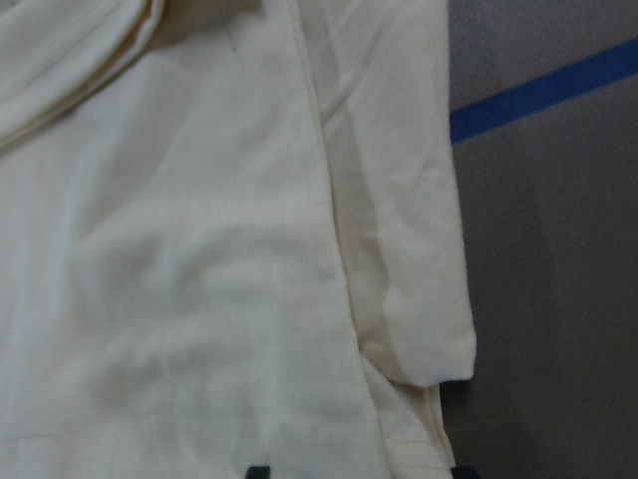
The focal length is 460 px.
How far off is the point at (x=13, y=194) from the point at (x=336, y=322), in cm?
14.5 centimetres
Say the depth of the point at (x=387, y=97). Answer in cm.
14.7 centimetres
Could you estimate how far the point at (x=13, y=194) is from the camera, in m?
0.189 metres
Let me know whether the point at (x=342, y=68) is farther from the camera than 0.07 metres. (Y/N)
Y
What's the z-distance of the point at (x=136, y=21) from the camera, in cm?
16.7 centimetres
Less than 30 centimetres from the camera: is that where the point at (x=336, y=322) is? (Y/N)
Y
